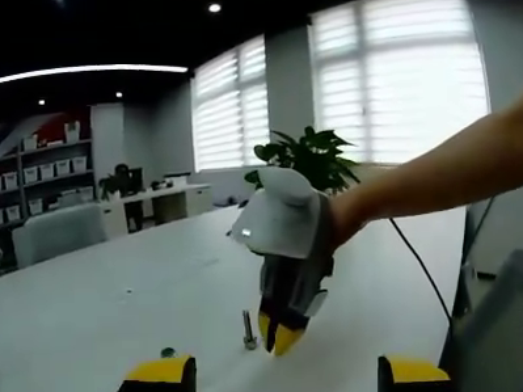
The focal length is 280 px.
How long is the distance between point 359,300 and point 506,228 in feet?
6.763

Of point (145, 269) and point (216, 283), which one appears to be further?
point (145, 269)

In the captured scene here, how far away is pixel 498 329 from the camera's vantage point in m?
0.204

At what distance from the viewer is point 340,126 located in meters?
2.675

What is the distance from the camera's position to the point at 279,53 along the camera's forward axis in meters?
3.013

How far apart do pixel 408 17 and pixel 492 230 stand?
203.8cm

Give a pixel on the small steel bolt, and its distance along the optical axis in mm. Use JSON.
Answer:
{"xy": [249, 336], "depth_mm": 343}

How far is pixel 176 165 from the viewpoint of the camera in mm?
4916

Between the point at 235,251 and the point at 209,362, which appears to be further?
the point at 235,251

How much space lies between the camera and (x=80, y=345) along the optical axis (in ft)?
1.112

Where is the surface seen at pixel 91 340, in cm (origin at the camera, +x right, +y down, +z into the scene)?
(-29.6, 22.8, 35.7)

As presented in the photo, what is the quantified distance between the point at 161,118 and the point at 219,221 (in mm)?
4634

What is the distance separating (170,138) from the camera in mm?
4999

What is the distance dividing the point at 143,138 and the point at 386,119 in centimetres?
464.7

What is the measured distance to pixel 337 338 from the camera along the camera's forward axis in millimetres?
343

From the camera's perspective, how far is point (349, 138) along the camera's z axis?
2.620m

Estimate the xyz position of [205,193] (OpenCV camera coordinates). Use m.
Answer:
(-0.703, -0.043, 3.426)

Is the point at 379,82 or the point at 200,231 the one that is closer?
the point at 200,231
